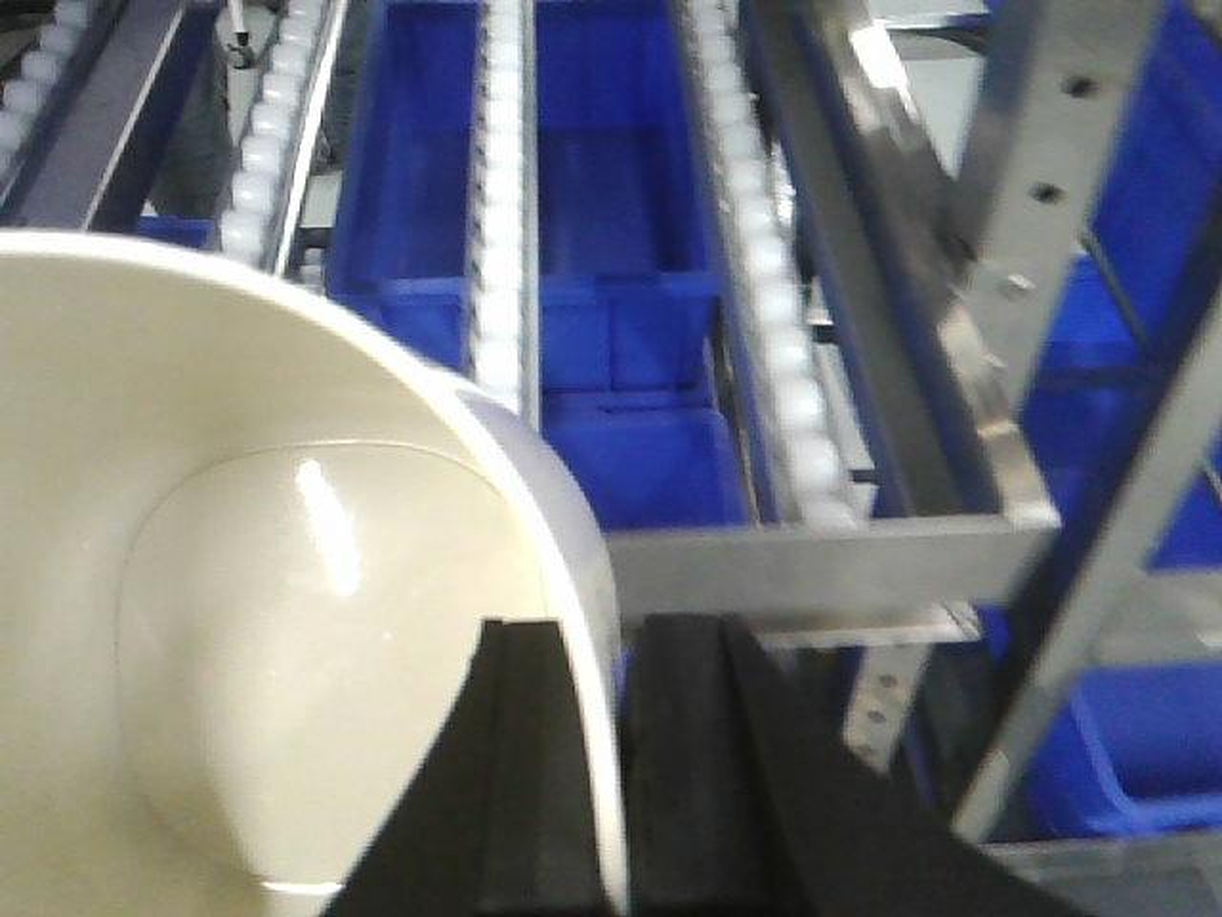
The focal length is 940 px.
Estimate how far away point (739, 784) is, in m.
0.086
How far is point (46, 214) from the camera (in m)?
0.503
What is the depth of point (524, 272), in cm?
52.3
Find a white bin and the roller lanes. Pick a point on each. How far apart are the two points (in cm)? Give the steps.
White bin: at (249, 633), depth ~ 17.5 cm
Roller lanes: at (499, 209), depth ~ 54.5 cm
Difference in the image plane ~ 16.4 cm
Depth difference = 54.5 - 17.5 = 37.0 cm
Straight-line distance = sqrt(difference in the image plane**2 + depth difference**2) = sqrt(16.4**2 + 37.0**2) = 40.5 cm
